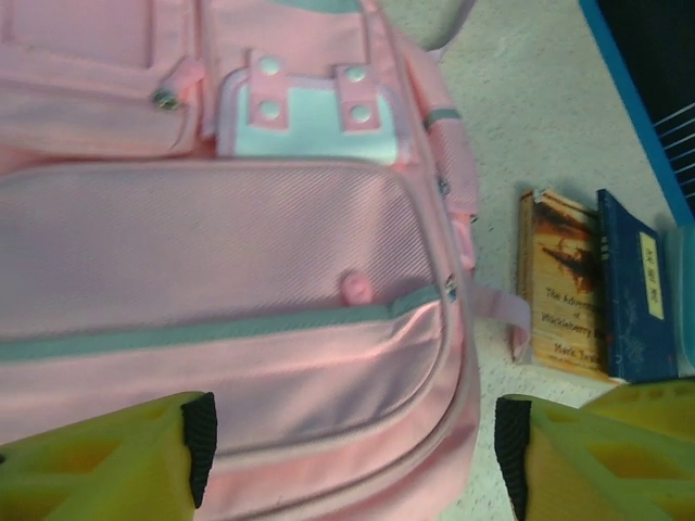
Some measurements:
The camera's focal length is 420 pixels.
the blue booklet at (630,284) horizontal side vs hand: right
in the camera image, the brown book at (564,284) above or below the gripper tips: above
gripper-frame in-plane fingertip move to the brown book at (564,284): 7.6 in right / 4.9 in down
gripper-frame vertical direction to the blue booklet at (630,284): down
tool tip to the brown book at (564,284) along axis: 10.7 in
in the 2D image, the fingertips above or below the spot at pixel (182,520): above
